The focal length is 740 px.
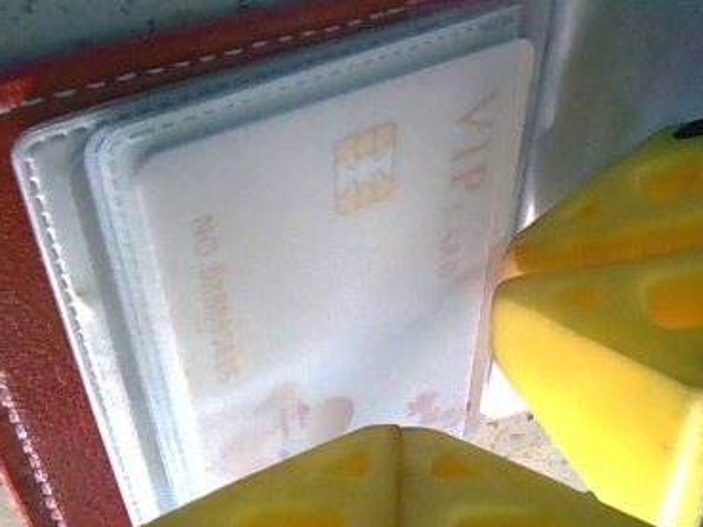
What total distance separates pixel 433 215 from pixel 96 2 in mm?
53

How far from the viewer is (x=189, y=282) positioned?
0.286ft

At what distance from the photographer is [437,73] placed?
0.298 ft

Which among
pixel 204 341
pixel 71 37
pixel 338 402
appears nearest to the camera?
pixel 71 37

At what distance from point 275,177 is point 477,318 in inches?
2.12

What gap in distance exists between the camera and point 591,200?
4.54 inches

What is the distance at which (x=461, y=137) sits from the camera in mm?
100

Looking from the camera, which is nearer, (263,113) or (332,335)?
(263,113)

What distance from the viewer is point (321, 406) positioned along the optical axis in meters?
0.114

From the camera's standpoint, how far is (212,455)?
0.350 ft

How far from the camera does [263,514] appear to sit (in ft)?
0.242

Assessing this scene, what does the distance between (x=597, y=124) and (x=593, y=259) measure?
0.022m

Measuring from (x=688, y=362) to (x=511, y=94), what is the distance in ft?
0.139

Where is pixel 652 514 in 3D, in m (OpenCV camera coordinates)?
(0.037, 0.031, 0.093)

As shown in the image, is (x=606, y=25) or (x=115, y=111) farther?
(x=606, y=25)

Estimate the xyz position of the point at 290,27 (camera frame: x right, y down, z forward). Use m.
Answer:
(-0.007, -0.026, 0.081)

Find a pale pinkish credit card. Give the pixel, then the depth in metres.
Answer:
(334, 236), 0.096 metres

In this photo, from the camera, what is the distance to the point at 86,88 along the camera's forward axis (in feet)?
0.240
